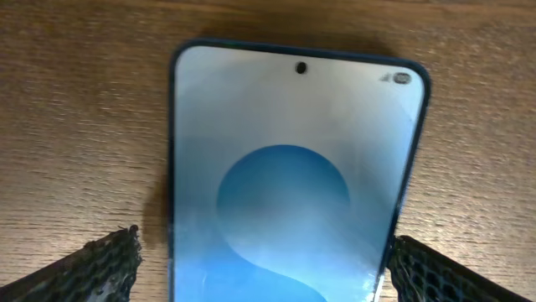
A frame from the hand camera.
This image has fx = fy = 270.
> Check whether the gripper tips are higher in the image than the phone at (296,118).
No.
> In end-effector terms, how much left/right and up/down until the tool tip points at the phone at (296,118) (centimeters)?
Adjust 0.9 cm to the right and 4.5 cm up.
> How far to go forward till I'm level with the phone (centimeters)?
0.7 cm from the fingertips.
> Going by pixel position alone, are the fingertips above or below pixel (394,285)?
The fingertips appear above pixel (394,285) in the photo.
